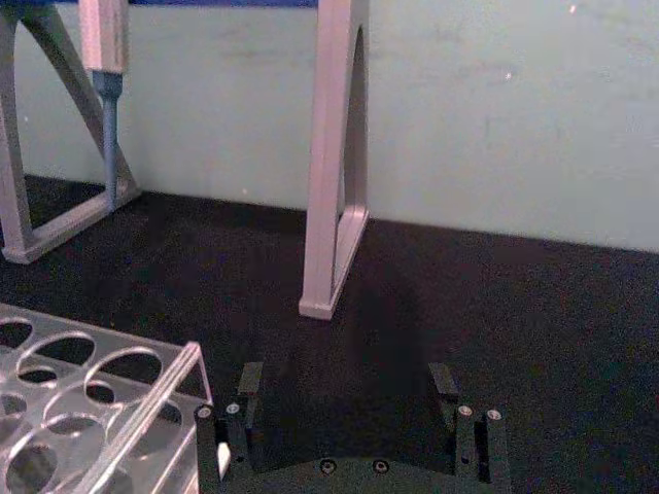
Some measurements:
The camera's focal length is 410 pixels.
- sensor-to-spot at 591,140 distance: 37 cm
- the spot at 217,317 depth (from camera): 31 cm
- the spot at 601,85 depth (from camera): 35 cm
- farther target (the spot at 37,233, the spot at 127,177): the spot at 127,177
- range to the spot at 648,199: 38 cm
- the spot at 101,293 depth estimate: 33 cm
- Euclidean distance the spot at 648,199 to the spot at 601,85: 12 cm
